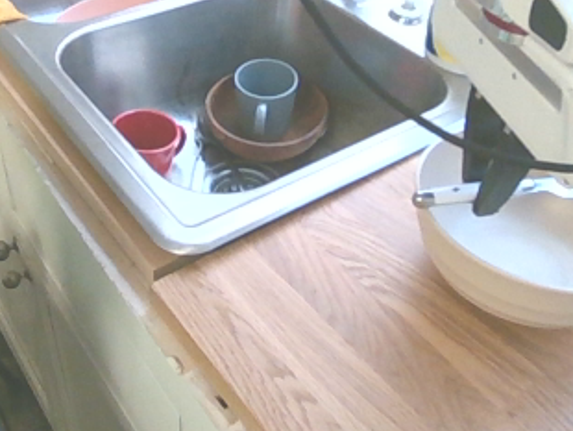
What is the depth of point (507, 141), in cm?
48.7
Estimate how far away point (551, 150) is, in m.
0.427
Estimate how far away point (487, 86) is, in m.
0.492
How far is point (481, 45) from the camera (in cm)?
49.4
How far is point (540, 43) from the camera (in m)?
0.410
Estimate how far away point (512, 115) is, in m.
0.464
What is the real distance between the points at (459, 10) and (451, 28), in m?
0.018
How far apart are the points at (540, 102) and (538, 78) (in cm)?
1.5
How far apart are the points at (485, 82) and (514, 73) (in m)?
0.037
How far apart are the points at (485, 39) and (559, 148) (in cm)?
10.0
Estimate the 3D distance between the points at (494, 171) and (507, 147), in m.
0.027
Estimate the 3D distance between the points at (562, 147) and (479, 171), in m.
0.136
